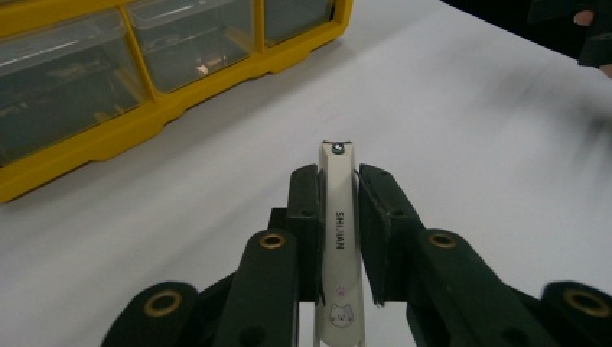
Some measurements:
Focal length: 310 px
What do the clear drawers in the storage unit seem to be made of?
Transparent plastic
Checking: how far is the point at column 477, row 301 from the slim white nail clipper near column 337, row 239? A rough figure will do. Reply in plain English.
42 millimetres
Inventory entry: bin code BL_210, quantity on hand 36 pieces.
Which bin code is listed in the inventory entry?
BL_210
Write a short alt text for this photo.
A black gripper holds a white nail clipper with a cat drawing above a white table, near a yellow-framed drawer unit.
Give me the depth of the point at column 477, row 301. A rough figure will do. Reply in plain English.
Somewhere near 53 millimetres.
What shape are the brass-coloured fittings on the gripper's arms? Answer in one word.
Round
does the camera sit more than 200 millimetres from the slim white nail clipper near column 337, row 239
(Y/N)
N
Would you say the point at column 364, row 182 or the point at column 22, row 132 is farther from the camera? Reply in plain English.
The point at column 22, row 132 is more distant.
